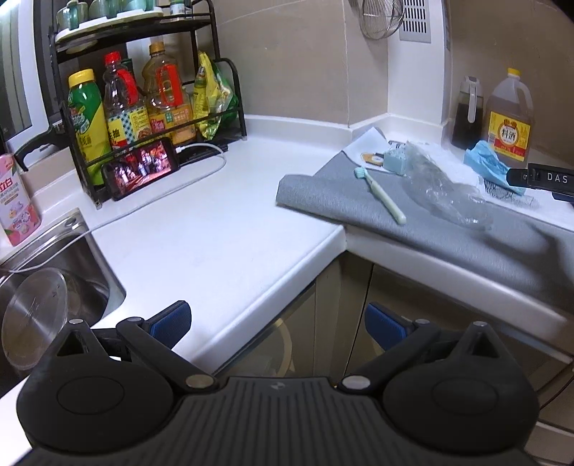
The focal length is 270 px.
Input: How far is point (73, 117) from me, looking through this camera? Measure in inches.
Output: 14
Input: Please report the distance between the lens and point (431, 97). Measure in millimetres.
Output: 512
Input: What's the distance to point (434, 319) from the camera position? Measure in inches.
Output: 12
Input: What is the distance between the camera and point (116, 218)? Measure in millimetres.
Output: 391
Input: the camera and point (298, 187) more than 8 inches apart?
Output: Yes.
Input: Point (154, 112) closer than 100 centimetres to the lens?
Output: Yes.
